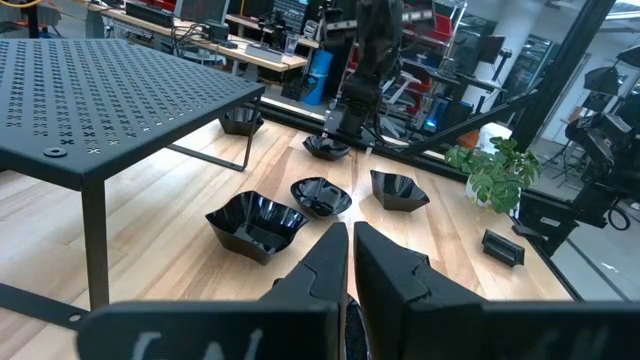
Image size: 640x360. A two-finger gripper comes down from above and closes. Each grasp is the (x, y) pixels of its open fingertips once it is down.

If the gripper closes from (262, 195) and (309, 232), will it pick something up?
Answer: No

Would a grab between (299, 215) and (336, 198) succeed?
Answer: Yes

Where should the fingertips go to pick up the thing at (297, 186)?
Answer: [[288, 190], [333, 224]]

